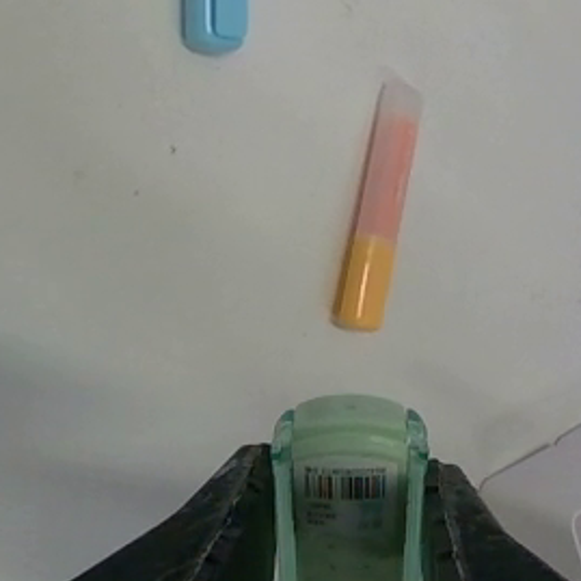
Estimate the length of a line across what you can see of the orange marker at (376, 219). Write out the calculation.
Actual size ~ 12.0 cm
Edge pixels: (355, 328), (405, 82)
Size in the image = sqrt((405 - 355)**2 + (328 - 82)**2) = 251 px
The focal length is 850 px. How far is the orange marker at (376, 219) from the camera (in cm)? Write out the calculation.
Depth = focal length * actual size / size in the image = 850 * 12.0 / 251 = 40.6 cm
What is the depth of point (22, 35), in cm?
27.1
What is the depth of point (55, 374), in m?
0.306
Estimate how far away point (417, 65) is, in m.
0.416
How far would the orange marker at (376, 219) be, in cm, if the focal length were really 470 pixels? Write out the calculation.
Depth = focal length * actual size / size in the image = 470 * 12.0 / 251 = 22.5 cm
